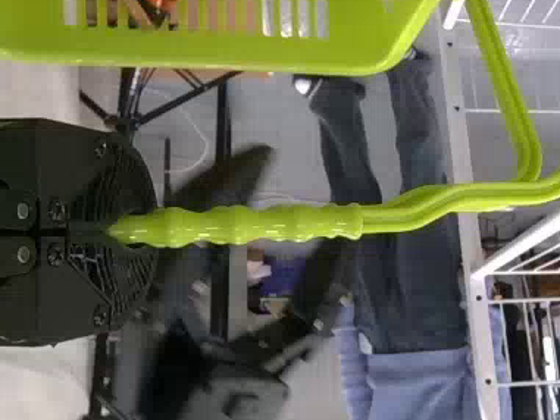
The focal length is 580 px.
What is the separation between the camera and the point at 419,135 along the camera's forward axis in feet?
4.720

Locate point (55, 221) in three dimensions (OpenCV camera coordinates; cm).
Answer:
(-5.1, 0.3, 13.9)

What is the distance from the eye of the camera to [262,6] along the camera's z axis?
39.2cm

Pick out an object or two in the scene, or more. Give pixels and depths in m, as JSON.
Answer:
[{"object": "green basket handle", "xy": [265, 225], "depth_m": 0.161}]

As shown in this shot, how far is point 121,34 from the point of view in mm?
343

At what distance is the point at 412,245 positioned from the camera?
49.05 inches

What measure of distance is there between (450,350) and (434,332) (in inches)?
1.96

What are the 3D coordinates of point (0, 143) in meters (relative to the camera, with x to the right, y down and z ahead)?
(-0.057, -0.014, 0.127)

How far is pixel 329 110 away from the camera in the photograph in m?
1.539

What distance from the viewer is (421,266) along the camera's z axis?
1.231m

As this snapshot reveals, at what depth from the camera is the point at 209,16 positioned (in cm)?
37.5

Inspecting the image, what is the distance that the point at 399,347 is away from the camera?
1221 millimetres
